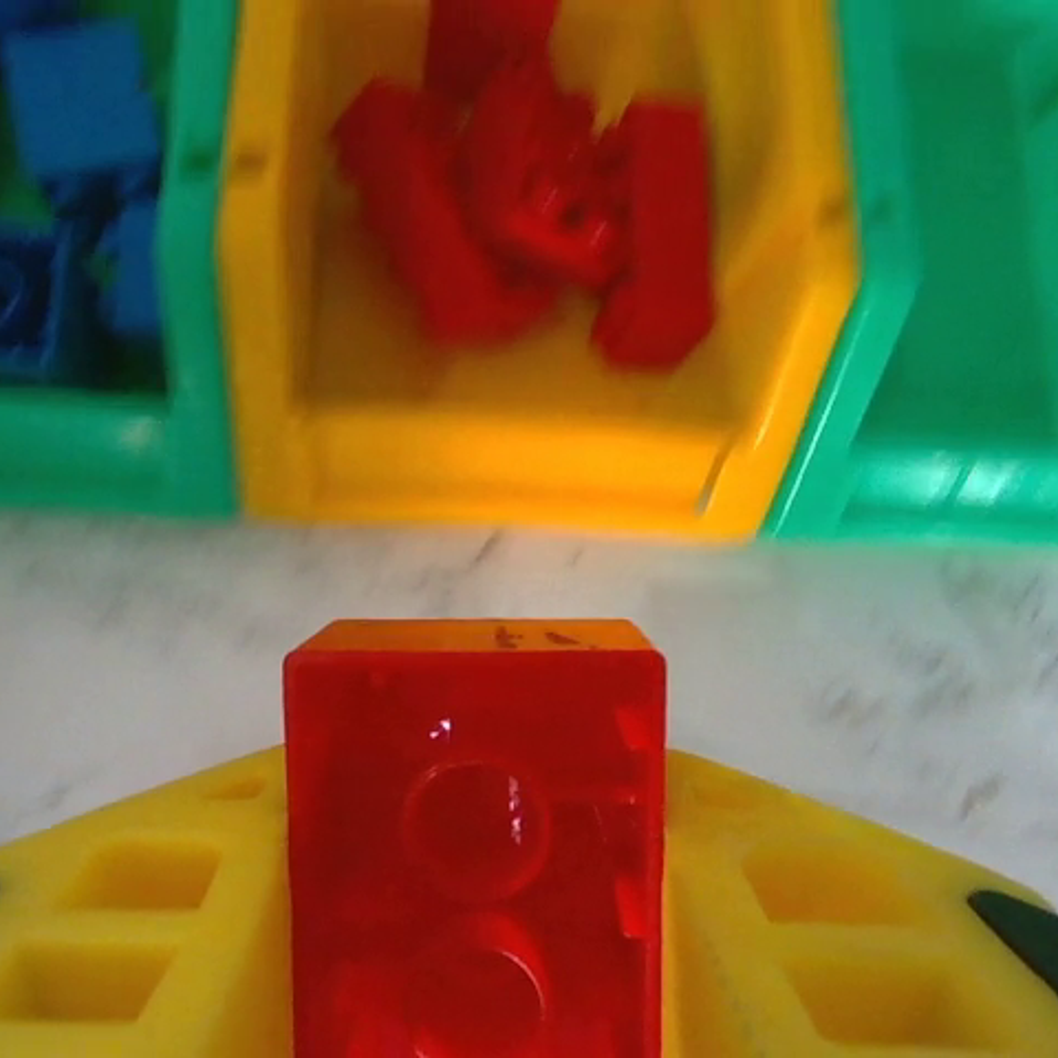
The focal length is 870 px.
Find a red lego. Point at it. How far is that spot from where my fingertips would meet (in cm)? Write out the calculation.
Where the fingertips would meet: pixel (479, 794), depth ≈ 9.5 cm
Red lego: pixel (477, 761), depth ≈ 7.0 cm
Ahead = object depth − fingertip depth = 7.0 − 9.5 = -2.5 cm
Right of the fingertips ≈ 0.0 cm
Down from the fingertips ≈ -1.0 cm
Distance = √(ahead² + right² + down²) = √((-2.5)² + 0.0² + (-1.0)²) = 2.7 cm
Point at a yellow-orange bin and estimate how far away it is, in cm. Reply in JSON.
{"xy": [364, 424], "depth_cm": 18.3}
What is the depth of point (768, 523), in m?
0.203
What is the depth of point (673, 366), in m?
0.232
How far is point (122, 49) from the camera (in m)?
0.208
